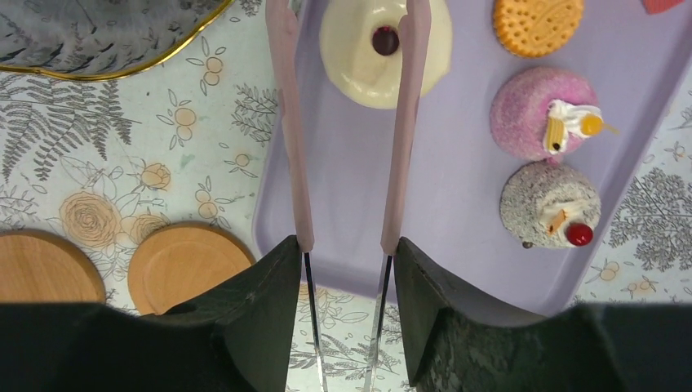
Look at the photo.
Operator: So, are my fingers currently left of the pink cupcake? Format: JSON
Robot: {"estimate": true}
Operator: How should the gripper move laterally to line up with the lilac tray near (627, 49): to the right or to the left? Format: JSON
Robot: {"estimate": "right"}
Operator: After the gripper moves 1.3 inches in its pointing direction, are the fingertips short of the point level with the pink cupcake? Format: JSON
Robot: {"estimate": true}
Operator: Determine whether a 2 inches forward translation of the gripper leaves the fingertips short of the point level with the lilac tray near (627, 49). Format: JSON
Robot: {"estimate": true}
